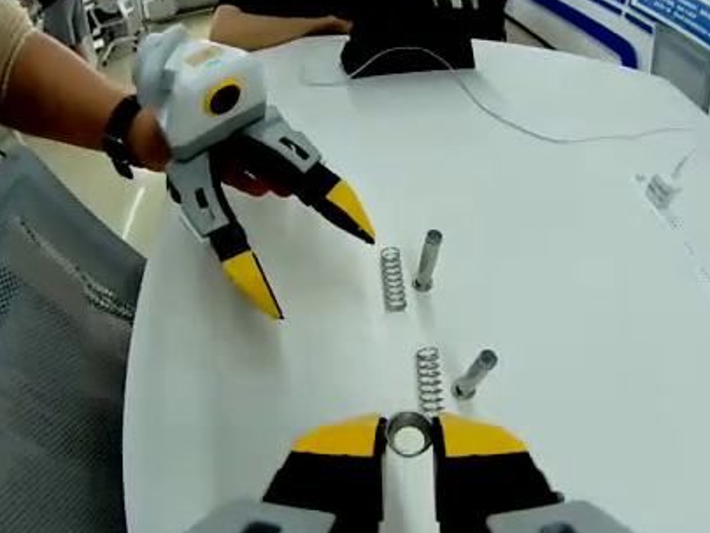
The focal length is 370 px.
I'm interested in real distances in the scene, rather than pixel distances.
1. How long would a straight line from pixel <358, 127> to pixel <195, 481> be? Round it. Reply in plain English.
Taking depth into account, pixel <358, 127> and pixel <195, 481> are 40 cm apart.
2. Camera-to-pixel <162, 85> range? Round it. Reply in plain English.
The camera sees pixel <162, 85> at a depth of 19 cm.
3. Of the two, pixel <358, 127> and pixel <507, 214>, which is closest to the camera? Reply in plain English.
Pixel <358, 127> and pixel <507, 214> differ in depth, and the closer of them is pixel <507, 214>.
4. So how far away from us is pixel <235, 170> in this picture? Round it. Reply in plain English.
The camera sees pixel <235, 170> at a depth of 28 cm.
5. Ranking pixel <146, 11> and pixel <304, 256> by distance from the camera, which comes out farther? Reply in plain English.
Of pixel <146, 11> and pixel <304, 256>, the more distant from the viewpoint is pixel <146, 11>.
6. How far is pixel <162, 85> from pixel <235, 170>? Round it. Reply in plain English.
From pixel <162, 85> to pixel <235, 170> it is 10 cm.
